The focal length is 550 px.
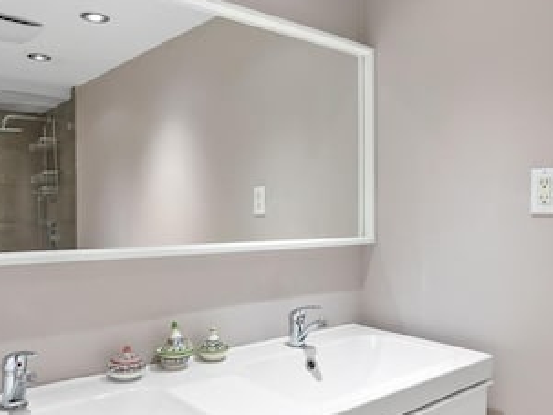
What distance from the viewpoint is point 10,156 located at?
1235 millimetres

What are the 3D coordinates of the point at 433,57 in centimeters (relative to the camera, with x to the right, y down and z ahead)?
(51, -48, 177)

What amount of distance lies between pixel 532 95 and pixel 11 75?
134cm

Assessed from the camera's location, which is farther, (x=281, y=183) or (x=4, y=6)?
(x=281, y=183)

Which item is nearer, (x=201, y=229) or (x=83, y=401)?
(x=83, y=401)

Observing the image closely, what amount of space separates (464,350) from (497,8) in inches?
39.7

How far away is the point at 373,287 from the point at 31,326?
1.16 m

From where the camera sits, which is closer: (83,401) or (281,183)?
(83,401)

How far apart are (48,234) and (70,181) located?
0.14 metres

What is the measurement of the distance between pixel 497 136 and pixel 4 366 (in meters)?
1.41

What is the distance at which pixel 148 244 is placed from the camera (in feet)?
4.68

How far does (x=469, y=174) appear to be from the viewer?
5.46 feet

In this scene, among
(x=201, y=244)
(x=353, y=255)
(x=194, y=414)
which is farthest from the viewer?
(x=353, y=255)

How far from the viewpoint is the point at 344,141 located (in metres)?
1.92

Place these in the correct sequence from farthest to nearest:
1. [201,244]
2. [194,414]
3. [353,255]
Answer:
[353,255]
[201,244]
[194,414]

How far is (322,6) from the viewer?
6.19 feet

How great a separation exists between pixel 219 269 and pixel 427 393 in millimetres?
664

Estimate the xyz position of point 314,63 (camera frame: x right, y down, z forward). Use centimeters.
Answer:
(13, -48, 183)

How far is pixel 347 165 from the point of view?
1.92m

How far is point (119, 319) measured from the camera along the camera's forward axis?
4.60ft

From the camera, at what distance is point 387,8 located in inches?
75.3

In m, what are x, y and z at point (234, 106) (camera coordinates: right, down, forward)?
(-0.13, -0.30, 1.65)

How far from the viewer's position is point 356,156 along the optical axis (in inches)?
76.6
